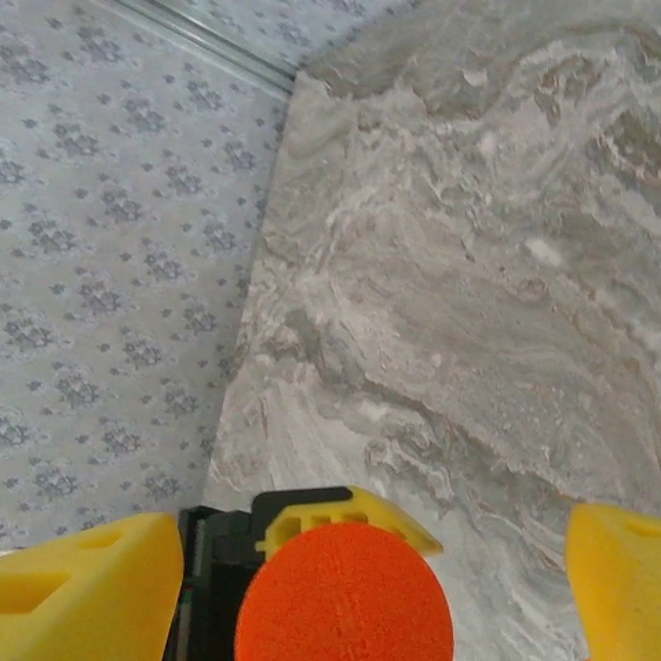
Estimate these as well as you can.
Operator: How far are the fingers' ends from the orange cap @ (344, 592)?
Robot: Right now, the orange cap @ (344, 592) is 4.0cm from the gripper tips.
